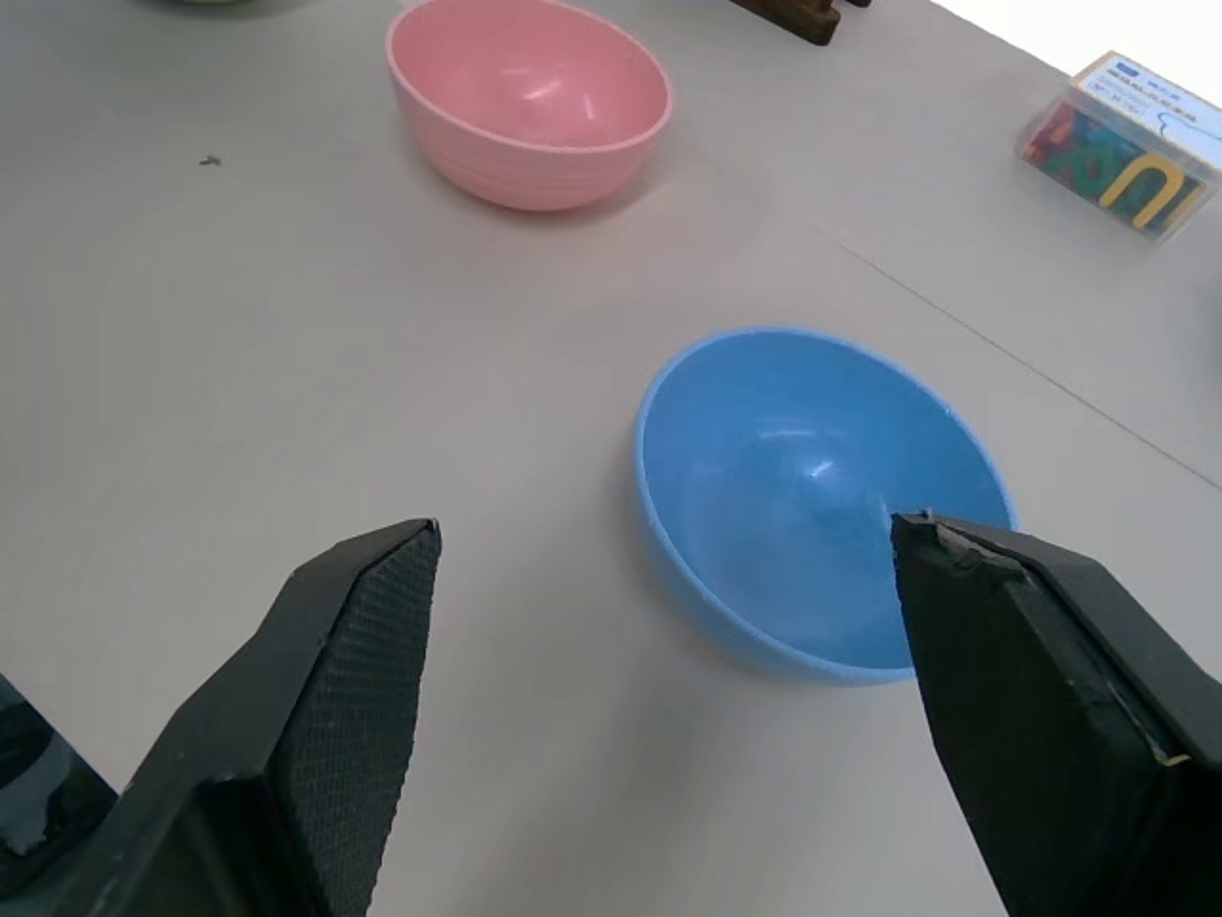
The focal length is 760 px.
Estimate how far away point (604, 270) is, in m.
0.356
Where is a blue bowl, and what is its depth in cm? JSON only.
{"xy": [783, 440], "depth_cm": 29.8}
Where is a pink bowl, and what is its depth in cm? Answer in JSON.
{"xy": [531, 104], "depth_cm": 40.6}
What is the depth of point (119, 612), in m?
0.225
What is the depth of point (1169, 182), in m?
0.486
